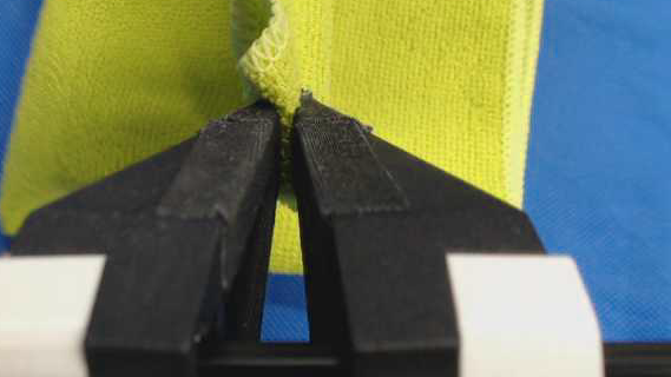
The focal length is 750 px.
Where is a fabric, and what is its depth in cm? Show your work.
Position in the image: (383, 1)
Endpoints: (39, 22), (539, 22)
Size in the image = 539 − 39 = 500 px
Actual size ≈ 13.0 cm
Distance = focal length × actual size ÷ size in the image = 750 × 13.0 ÷ 500 = 19.5 cm
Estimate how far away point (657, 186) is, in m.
0.20
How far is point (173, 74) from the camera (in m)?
0.18
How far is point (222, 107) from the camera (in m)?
0.18
